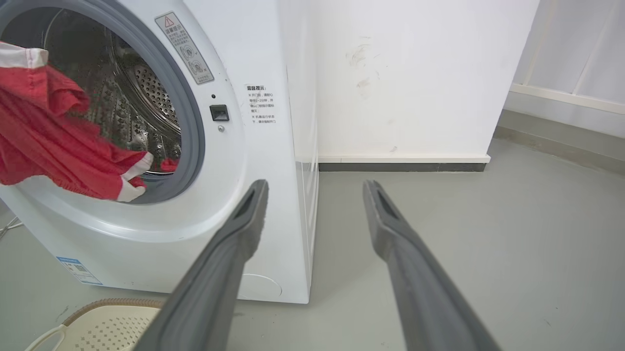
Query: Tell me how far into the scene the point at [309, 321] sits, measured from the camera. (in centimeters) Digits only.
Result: 54.4
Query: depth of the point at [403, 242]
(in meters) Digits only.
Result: 0.076
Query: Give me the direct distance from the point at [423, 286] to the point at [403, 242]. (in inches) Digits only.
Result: 0.6
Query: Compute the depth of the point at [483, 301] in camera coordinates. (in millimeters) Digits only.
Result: 545
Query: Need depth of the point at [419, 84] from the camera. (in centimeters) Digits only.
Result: 80.6
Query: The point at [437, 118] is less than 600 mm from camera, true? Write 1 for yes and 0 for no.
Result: 0
